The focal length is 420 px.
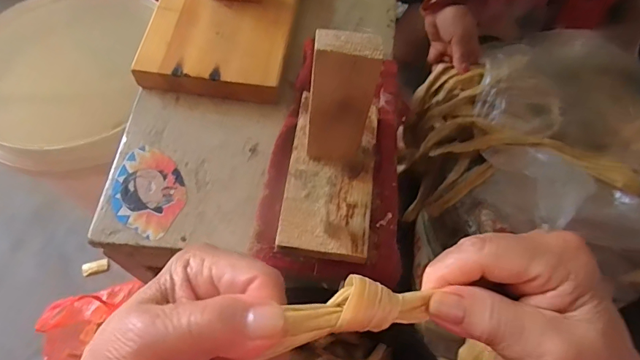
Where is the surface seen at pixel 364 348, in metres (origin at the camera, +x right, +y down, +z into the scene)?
(0.048, 0.181, 0.453)

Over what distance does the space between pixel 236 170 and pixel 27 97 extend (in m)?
0.44

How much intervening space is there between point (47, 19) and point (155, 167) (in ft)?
1.26

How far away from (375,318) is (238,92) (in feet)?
0.88

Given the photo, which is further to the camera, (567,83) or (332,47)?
(567,83)

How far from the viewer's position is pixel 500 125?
0.56m

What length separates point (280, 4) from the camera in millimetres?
418

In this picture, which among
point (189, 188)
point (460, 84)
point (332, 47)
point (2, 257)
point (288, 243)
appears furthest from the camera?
point (2, 257)

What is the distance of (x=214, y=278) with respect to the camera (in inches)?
6.96

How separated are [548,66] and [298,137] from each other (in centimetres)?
50.1

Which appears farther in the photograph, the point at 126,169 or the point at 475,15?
the point at 475,15

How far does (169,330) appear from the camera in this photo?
150 millimetres

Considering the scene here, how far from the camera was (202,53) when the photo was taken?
1.268 ft

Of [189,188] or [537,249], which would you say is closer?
[537,249]

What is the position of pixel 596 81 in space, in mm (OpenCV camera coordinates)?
(412, -146, 627)

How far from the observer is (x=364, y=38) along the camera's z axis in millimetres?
260

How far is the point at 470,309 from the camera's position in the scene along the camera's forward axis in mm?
181

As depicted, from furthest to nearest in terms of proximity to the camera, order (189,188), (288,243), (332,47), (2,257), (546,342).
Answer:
(2,257), (189,188), (288,243), (332,47), (546,342)

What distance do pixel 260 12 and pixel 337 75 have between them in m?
0.19

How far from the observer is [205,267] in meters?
0.18

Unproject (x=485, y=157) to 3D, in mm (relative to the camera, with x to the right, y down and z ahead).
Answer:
(217, -29, 551)

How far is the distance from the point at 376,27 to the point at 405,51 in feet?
1.03

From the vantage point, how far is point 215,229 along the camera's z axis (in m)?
0.34
